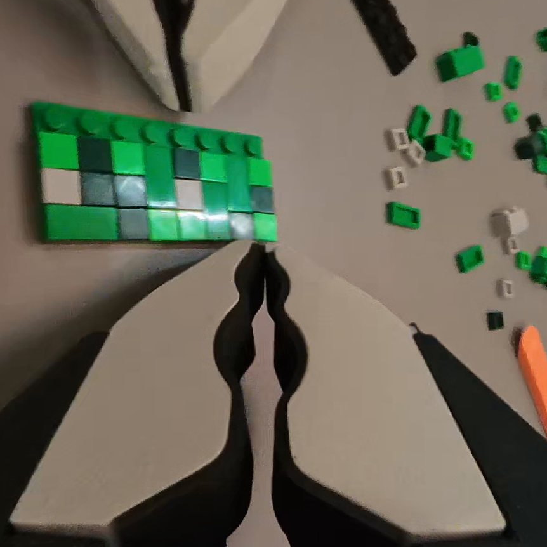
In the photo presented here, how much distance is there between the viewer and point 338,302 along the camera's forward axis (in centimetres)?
10.3

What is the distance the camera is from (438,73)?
0.223 meters

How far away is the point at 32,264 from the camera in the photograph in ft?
0.374

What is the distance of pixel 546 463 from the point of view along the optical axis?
72mm

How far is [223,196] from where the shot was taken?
14.2 cm

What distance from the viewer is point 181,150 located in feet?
0.443

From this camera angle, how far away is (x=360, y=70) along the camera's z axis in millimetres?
191

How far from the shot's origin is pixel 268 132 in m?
0.161

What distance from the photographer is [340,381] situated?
8.5cm
